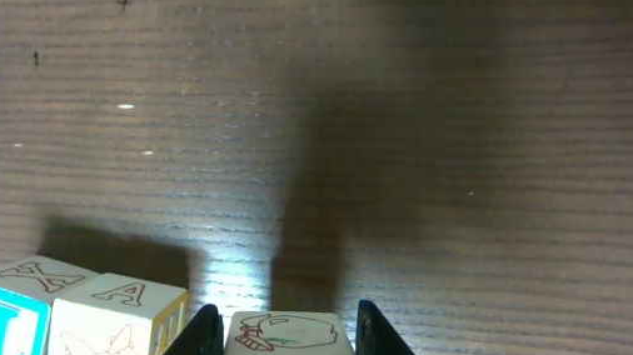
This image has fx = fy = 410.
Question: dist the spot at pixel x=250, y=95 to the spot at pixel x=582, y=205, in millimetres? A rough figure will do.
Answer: around 109 mm

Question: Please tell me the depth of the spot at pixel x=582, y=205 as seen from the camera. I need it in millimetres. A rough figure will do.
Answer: around 130 mm

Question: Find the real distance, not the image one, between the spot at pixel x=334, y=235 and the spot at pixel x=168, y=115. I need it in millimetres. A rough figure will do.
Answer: around 69 mm

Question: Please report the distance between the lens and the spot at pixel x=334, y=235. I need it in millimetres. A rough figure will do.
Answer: around 134 mm

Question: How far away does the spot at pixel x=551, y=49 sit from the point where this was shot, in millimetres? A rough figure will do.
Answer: around 130 mm

